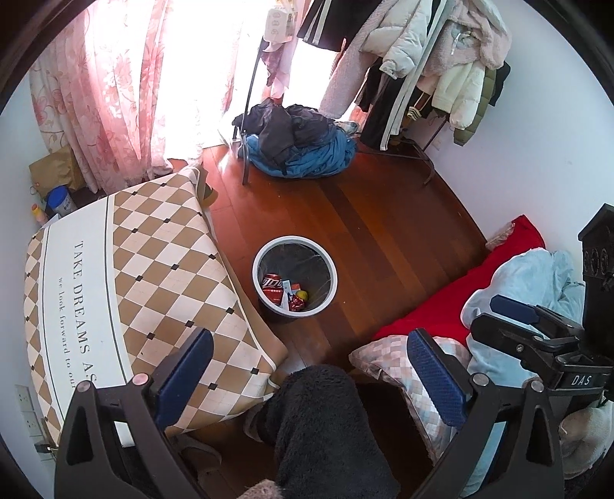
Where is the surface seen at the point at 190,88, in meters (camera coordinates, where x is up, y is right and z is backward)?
(0.728, -0.503, -0.710)

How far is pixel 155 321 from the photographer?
1.177ft

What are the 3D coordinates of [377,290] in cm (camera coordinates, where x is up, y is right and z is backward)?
(-14.0, 31.7, -104.9)

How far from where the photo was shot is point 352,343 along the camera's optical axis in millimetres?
904

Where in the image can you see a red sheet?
(441,307)

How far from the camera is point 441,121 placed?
1.35m

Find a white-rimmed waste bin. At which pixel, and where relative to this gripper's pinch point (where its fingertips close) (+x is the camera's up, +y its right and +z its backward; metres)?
(258,268), offset (0.011, -0.143, -0.524)

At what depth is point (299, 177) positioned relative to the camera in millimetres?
1221

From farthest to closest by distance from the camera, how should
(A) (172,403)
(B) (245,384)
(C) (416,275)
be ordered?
(C) (416,275) → (B) (245,384) → (A) (172,403)

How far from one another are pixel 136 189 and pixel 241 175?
73.3 centimetres

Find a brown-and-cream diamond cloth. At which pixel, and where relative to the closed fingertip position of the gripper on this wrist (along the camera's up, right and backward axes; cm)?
(114, 291), offset (-2.8, -38.9, -22.1)

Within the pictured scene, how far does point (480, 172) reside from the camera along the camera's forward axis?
4.355ft

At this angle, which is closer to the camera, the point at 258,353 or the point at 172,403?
the point at 172,403

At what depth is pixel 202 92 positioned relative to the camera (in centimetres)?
78.6

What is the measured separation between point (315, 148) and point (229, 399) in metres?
1.10

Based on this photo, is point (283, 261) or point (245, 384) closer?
point (245, 384)

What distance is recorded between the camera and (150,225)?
438 mm

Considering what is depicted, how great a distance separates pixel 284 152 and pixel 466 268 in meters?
1.32

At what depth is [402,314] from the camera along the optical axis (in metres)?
1.03

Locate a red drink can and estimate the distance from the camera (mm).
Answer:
(271, 282), 783 mm

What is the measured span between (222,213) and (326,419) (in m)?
0.94
